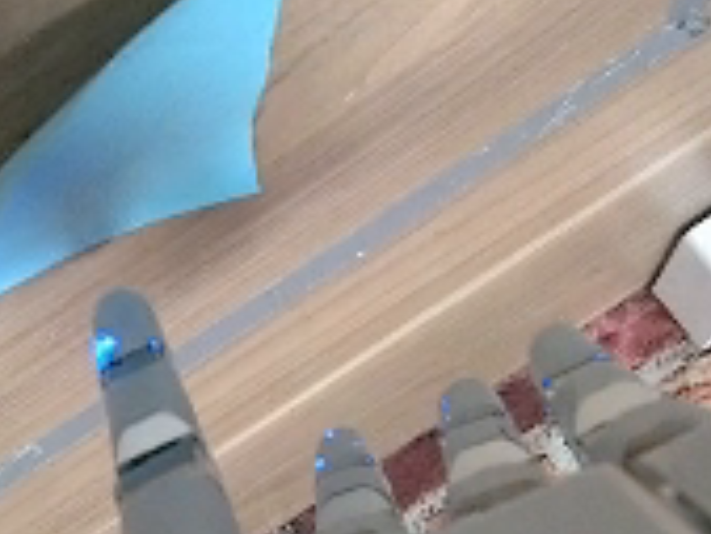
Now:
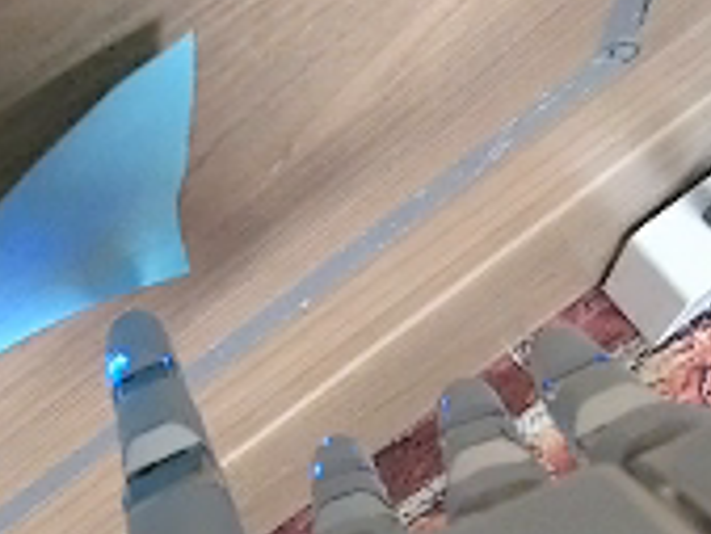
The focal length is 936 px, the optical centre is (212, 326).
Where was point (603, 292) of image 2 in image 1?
[653, 291]
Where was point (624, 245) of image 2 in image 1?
[677, 242]
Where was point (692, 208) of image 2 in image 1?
out of view
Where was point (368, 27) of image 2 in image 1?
out of view
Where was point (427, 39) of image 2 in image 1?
out of view
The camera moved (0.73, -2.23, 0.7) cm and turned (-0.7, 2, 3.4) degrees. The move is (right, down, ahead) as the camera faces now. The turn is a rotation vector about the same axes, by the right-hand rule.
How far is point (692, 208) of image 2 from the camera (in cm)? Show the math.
In image 1: out of view, so can't triangulate
Depth by eye ~ 50.9 cm
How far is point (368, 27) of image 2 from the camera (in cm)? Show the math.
In image 1: out of view, so can't triangulate
Depth by eye ~ 21.0 cm
